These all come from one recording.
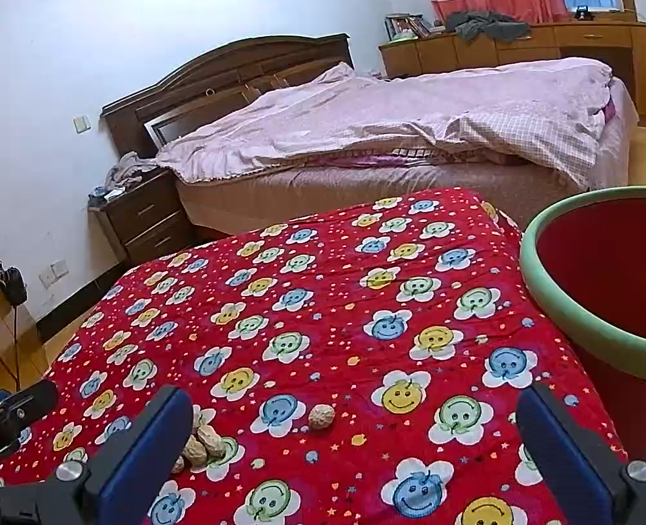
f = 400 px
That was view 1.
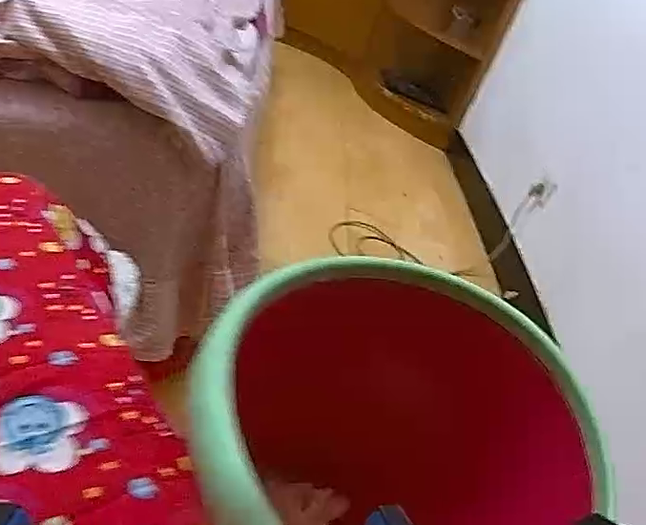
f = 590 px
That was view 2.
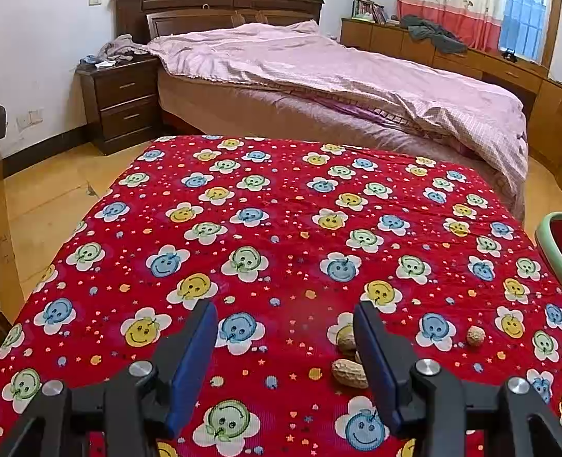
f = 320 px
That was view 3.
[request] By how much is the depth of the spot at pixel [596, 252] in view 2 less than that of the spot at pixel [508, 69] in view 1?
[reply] 20.6 in
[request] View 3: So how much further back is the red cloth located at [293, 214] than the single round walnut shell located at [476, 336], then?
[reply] 5.3 in
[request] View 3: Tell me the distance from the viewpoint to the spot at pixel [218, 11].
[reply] 76.7 in
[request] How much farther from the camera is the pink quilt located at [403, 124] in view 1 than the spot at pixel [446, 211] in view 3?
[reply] 25.8 in
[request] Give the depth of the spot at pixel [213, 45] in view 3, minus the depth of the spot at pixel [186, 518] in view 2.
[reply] 60.1 in
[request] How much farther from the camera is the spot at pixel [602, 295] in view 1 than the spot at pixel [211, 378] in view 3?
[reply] 7.5 in
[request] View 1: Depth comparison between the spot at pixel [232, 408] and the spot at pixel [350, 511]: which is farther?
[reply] the spot at pixel [232, 408]
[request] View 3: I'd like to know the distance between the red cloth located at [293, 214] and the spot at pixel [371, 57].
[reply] 85.7 in
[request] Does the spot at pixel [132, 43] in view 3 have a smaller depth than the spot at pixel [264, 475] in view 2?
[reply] no
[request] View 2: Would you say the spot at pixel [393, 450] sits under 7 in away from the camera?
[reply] no
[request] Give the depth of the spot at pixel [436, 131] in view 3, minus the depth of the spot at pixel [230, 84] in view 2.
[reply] 5.0 in
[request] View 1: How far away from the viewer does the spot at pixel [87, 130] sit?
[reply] 73.1 in
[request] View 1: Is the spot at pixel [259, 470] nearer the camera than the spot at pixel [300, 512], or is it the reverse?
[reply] the spot at pixel [300, 512]
